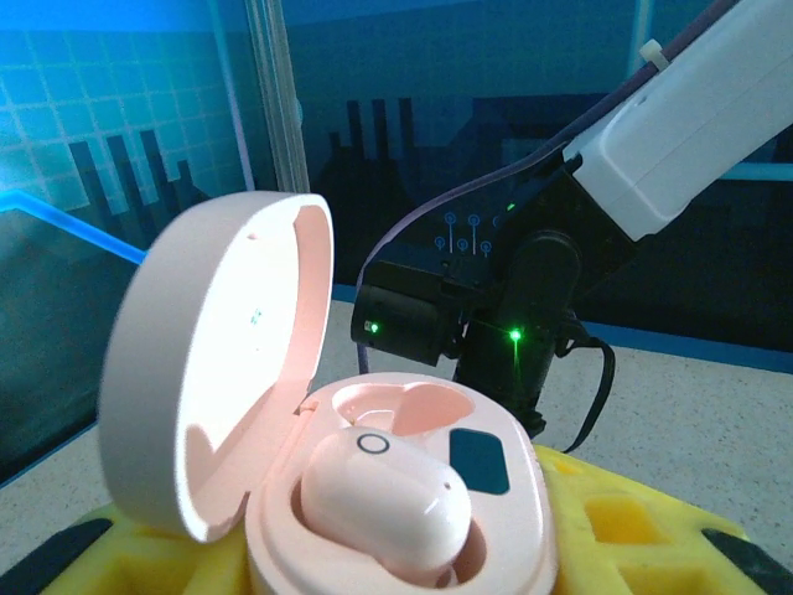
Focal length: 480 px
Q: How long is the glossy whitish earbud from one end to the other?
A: 2.4 cm
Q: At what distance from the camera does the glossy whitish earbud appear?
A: 6.4 cm
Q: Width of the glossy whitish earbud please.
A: 1.6 cm
